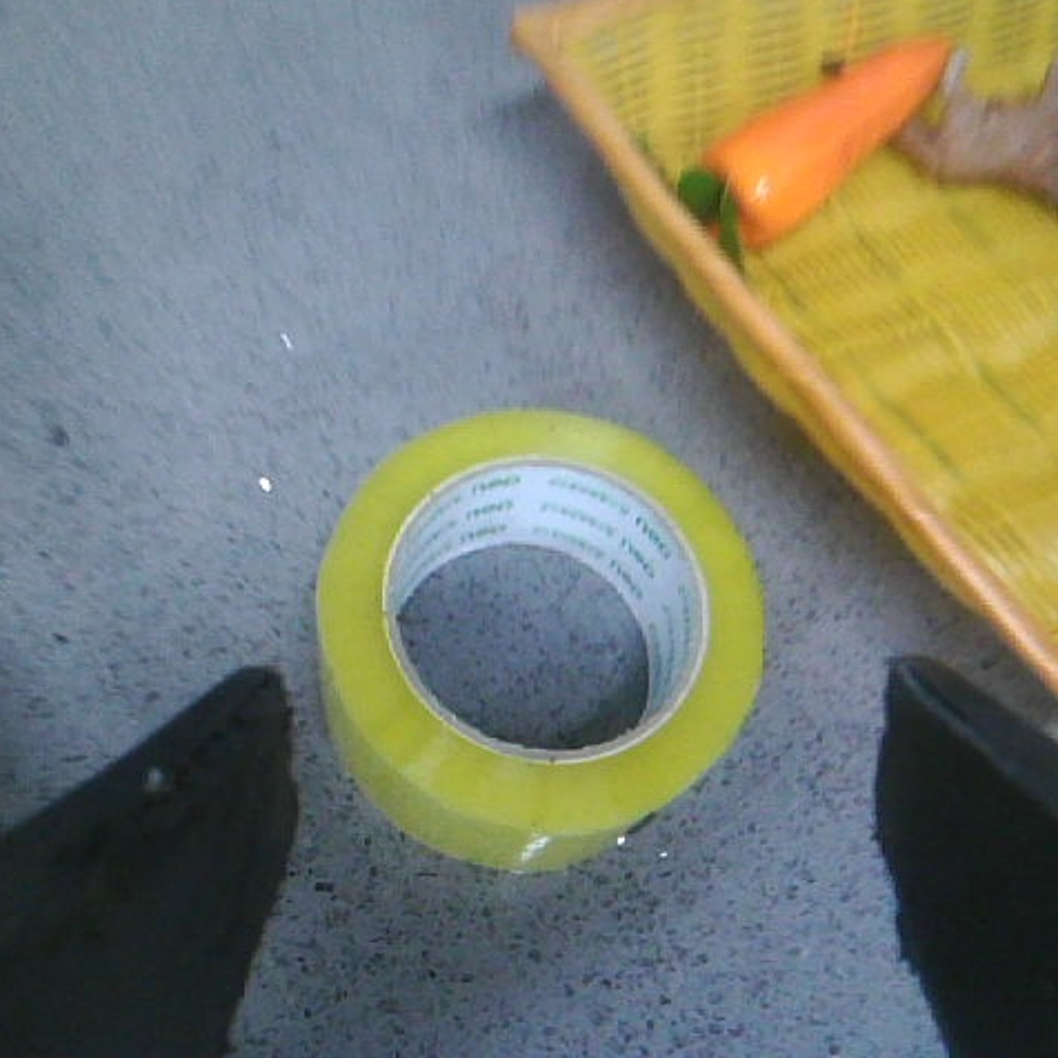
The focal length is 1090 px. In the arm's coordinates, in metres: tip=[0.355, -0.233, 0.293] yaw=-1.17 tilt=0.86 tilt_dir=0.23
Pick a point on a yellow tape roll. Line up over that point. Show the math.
Yellow tape roll: at (561, 481)
Where the gripper would land: (409, 945)
Offset right in the image ≈ 0.026 m
Offset up in the image ≈ 0.114 m
Image right, in the arm's axes = (cos(yaw), sin(yaw)) = (cos(-1.17), sin(-1.17)) = (0.390, -0.921)
Image up, in the arm's axes = (-sin(yaw), cos(yaw)) = (0.921, 0.390)
Move = offset right × image right + offset up × image up = 0.026 × (0.390, -0.921) + 0.114 × (0.921, 0.390) = (0.115, 0.021) m
New position = tip + move = (0.355, -0.233) + (0.115, 0.021) = (0.470, -0.212) m
Distance to move = √(0.115² + 0.021²) = 0.117 m
Lined up to begin with (within 0.02 m)? 0.117 ≥ 0.02, so no
